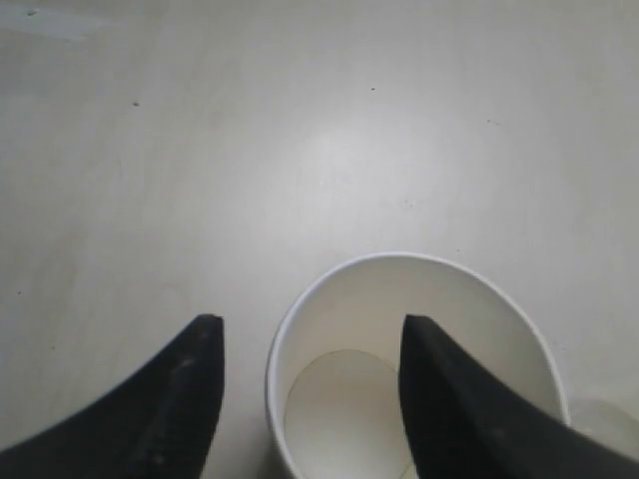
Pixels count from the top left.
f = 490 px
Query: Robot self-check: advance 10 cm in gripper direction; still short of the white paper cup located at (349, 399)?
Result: No.
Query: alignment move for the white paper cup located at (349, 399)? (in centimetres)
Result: right 1.4; down 6.3
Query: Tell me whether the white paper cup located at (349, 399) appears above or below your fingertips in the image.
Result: Below.
